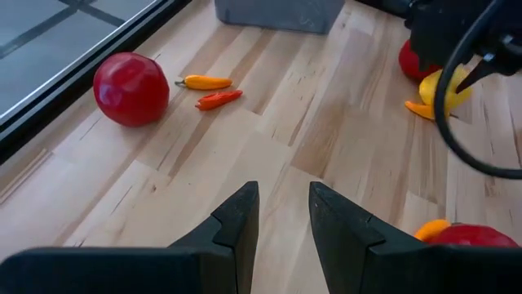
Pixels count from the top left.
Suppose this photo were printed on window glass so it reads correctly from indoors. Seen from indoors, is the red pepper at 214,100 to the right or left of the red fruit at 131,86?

right

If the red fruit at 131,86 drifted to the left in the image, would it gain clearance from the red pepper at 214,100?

yes

